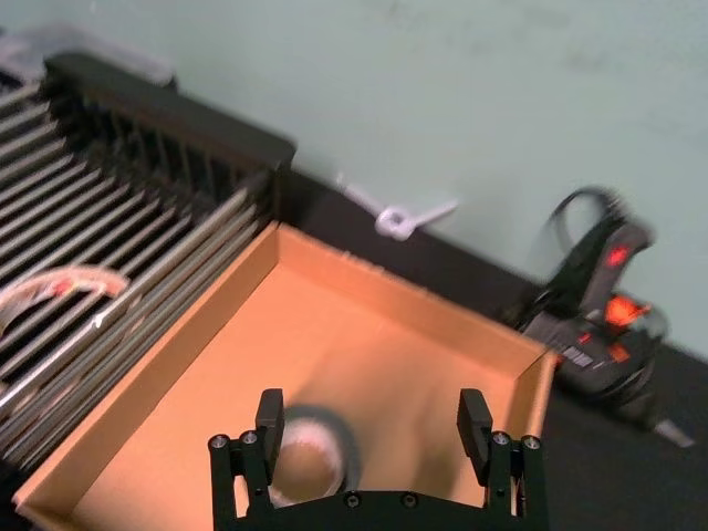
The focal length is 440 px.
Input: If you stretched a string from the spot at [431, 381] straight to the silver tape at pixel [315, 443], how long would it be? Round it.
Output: about 9 cm
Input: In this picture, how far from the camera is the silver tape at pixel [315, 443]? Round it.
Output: about 24 cm
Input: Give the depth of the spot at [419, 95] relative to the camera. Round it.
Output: about 30 cm
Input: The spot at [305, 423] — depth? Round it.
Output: about 24 cm
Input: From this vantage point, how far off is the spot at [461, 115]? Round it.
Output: about 29 cm
